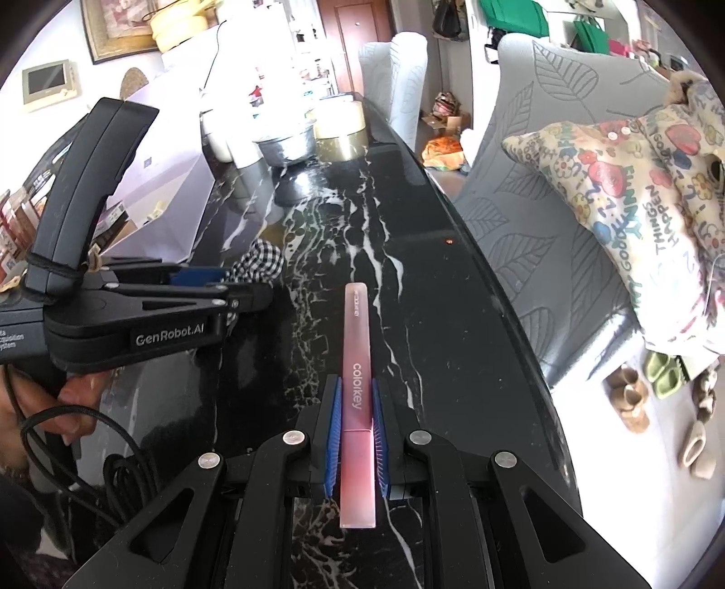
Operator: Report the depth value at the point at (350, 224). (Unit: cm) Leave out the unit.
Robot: 23.2
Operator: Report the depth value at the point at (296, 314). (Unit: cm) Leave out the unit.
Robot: 18.0
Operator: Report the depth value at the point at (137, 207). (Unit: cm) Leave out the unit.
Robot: 35.9
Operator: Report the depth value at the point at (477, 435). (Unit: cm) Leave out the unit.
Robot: 11.5
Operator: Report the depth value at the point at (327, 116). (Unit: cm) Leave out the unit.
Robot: 38.2
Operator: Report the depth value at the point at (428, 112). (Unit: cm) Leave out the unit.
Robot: 219.2
